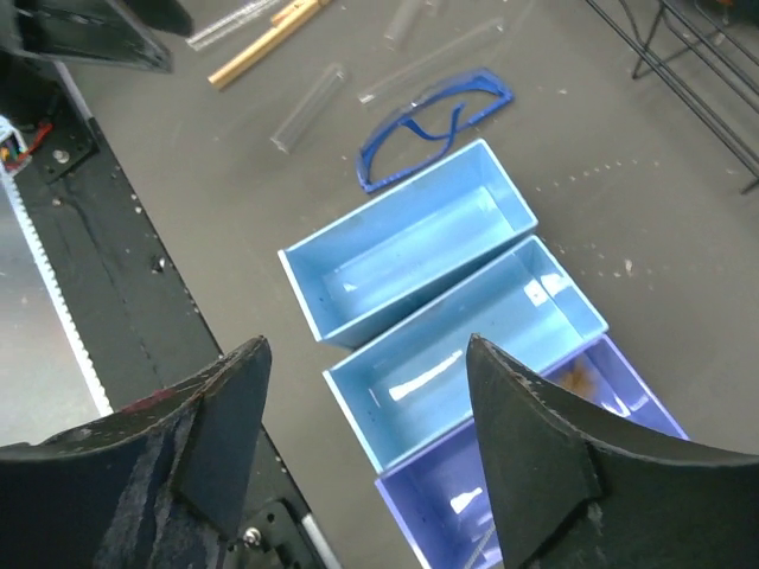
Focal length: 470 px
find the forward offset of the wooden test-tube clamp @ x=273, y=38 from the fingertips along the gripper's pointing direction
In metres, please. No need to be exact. About 0.42 metres.
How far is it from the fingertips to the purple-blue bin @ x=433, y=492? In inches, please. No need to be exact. Something like 9 inches.
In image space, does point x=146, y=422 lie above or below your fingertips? Point x=146, y=422 appears below the fingertips in the image.
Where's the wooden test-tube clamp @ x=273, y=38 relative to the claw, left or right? The answer is left.
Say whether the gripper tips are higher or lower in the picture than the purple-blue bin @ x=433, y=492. In the picture, the gripper tips appear higher than the purple-blue bin @ x=433, y=492.
